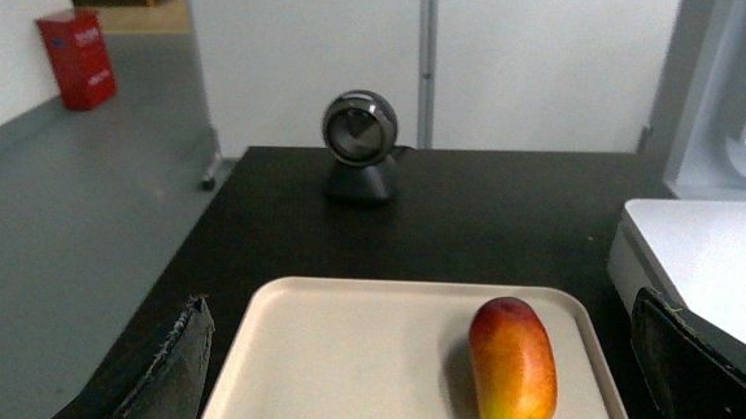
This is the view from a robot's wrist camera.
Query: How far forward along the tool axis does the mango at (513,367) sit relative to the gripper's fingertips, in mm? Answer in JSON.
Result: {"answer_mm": 168}
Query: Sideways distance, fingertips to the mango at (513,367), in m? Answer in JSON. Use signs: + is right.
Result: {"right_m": 0.088}
